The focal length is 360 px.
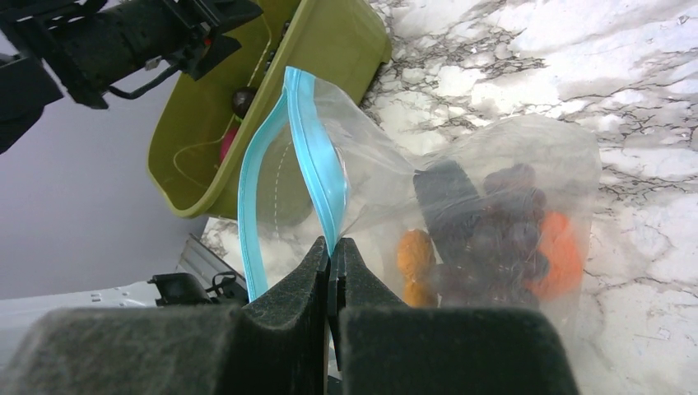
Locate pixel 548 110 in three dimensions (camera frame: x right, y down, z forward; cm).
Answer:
(19.3, -8.8, 34.8)

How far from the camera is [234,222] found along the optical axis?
0.662 meters

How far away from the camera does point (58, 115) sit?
56.5 centimetres

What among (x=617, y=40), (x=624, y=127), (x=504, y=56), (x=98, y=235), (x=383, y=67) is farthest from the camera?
(x=98, y=235)

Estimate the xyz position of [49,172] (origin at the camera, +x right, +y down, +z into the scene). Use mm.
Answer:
(-493, -45, 575)

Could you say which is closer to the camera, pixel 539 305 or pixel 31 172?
pixel 539 305

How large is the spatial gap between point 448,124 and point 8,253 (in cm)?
69.9

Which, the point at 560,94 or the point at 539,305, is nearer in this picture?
the point at 539,305

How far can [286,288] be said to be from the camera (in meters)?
0.090

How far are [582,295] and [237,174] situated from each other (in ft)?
1.176

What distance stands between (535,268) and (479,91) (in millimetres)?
212

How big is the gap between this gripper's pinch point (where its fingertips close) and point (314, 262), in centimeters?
3.7

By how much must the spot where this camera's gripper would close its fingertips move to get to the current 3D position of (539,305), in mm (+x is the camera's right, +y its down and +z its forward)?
(160, 68, 139)

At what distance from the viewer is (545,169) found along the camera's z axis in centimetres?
31.8

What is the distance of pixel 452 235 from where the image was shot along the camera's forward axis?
29.1cm

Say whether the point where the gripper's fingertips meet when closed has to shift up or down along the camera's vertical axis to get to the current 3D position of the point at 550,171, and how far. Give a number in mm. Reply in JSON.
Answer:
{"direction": "up", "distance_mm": 44}

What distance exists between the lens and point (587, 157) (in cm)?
30.8

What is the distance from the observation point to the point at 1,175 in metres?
0.537

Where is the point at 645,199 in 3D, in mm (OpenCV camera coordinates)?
(234, 0, 280)

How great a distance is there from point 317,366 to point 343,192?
0.062 metres

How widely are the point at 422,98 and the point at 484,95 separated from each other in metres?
0.082

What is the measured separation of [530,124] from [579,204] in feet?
0.302

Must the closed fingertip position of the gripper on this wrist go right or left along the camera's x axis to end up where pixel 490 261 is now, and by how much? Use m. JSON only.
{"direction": "right", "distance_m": 0.120}

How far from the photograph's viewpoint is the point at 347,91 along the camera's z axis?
1.580ft

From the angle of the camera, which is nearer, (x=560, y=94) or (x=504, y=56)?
(x=560, y=94)

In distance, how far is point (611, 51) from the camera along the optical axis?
0.325m

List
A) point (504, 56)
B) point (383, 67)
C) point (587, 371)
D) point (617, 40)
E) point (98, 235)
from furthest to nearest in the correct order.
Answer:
point (98, 235) > point (383, 67) > point (504, 56) > point (617, 40) > point (587, 371)
